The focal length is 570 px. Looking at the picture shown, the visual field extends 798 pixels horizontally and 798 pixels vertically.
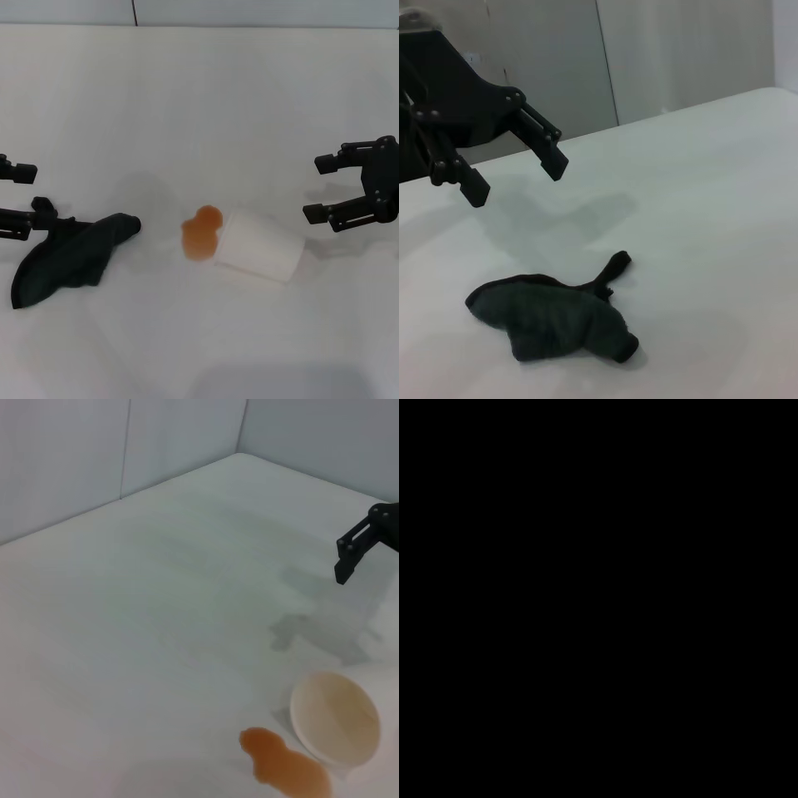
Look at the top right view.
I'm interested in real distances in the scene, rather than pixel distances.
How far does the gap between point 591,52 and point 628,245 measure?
124.7 centimetres

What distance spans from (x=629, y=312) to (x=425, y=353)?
160 millimetres

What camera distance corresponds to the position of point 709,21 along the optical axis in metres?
1.21

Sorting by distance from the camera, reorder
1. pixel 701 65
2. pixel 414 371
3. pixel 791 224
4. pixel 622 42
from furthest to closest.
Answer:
pixel 622 42 > pixel 701 65 > pixel 791 224 > pixel 414 371

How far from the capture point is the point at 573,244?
1.757ft

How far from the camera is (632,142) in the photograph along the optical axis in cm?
69.8

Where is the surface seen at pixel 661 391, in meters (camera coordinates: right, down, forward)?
(0.040, 0.122, 0.365)

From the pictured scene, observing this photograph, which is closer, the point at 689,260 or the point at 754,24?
the point at 689,260

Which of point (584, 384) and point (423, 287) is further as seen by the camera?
point (423, 287)

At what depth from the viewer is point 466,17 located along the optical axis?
1596 millimetres

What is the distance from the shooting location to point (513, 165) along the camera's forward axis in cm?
72.6

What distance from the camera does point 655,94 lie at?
1.51 m

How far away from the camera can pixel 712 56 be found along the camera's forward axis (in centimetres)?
123.9

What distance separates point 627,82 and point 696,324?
1286mm

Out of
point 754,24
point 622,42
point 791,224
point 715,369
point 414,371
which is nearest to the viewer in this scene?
point 715,369

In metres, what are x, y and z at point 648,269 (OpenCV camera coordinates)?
(0.042, 0.058, 0.478)

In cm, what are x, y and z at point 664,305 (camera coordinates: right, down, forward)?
(5.0, 8.0, 43.5)

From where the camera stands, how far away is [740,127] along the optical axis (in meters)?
0.68

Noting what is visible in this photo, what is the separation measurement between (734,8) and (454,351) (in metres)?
0.92

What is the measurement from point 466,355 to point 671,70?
1.10 metres

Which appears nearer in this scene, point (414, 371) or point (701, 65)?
point (414, 371)

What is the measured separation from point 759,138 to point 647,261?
0.792 ft

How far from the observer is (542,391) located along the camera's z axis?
387 millimetres
